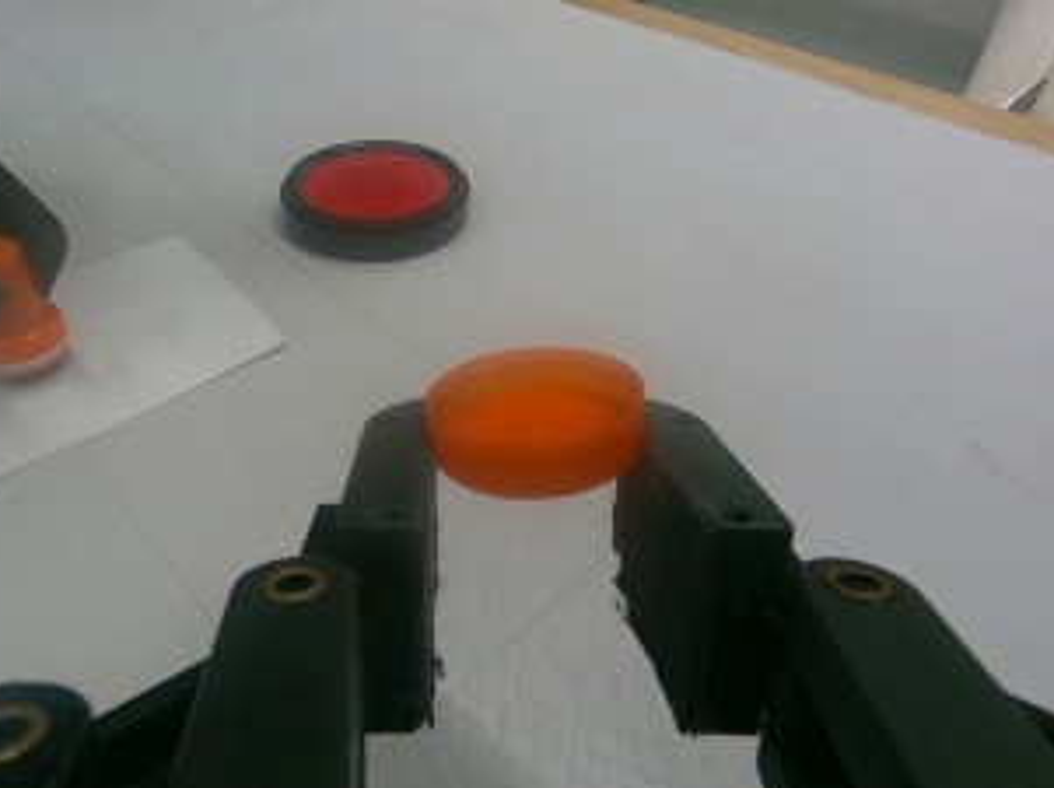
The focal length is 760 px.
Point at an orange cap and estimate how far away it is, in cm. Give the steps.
Pixel: (22, 348)
Endpoints: (13, 238), (18, 375)
Apparent span = √((18 − 13)² + (375 − 238)²) = 137 px
True span ≈ 3.7 cm
Distance = focal length × true span / apparent span = 760 × 3.7 / 137 = 20.5 cm
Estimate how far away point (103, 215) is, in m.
0.28
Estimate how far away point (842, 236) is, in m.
0.28
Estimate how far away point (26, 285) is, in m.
0.20
